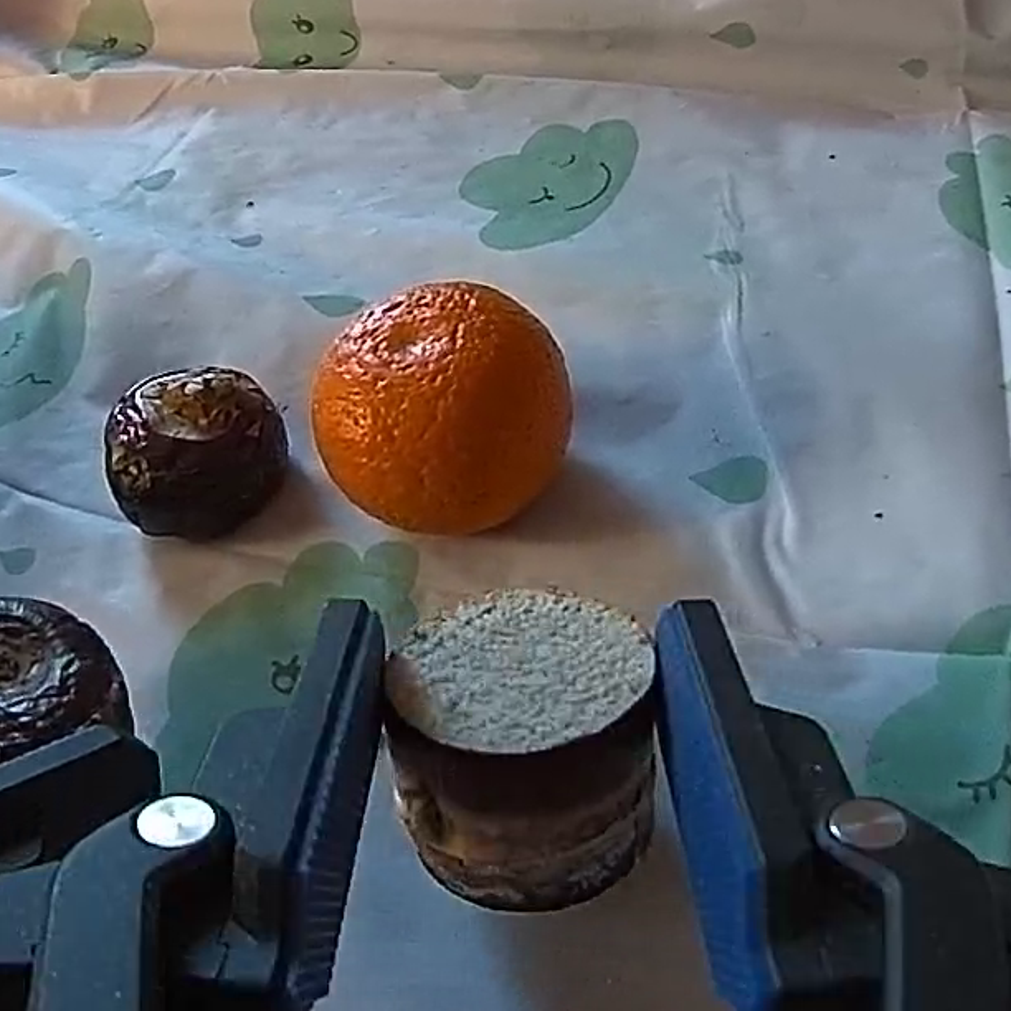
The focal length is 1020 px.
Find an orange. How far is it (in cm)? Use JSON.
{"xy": [438, 393], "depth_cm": 16.5}
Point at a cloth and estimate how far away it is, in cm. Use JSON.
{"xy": [962, 215], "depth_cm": 22.7}
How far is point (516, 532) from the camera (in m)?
0.178
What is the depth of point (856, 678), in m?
0.144
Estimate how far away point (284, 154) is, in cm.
29.7
